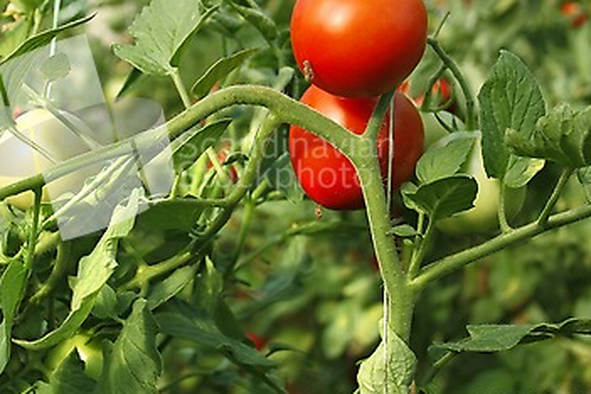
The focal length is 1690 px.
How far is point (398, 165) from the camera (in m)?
0.877
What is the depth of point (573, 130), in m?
0.773
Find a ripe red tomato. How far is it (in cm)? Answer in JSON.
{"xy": [359, 29], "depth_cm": 83.1}
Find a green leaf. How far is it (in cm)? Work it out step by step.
Location: (93, 275)
Edge pixels: (46, 347), (140, 192)
Apparent span = √((140 − 46)² + (347 − 192)²) = 181 px
True span ≈ 8.2 cm
Distance = focal length × true span / apparent span = 1690 × 8.2 / 181 = 76.6 cm
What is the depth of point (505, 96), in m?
0.835
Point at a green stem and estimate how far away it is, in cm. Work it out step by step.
Location: (463, 85)
Edge pixels: (431, 37), (475, 128)
Apparent span = √((475 − 431)² + (128 − 37)²) = 101 px
True span ≈ 5.5 cm
Distance = focal length × true span / apparent span = 1690 × 5.5 / 101 = 92.0 cm
